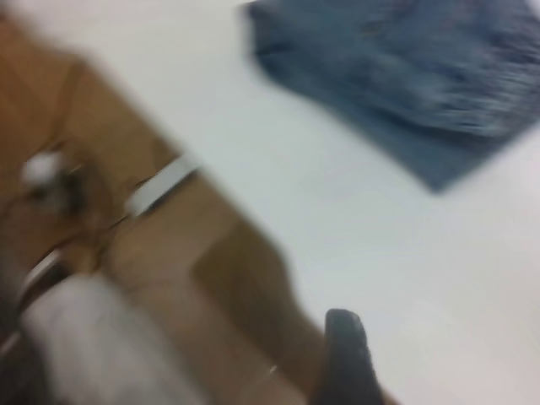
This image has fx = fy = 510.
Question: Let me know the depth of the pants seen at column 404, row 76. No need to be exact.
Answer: ~46 centimeters.

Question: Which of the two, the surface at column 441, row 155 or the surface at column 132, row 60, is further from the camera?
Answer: The surface at column 132, row 60.

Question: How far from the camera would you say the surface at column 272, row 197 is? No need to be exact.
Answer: ~44 centimeters.

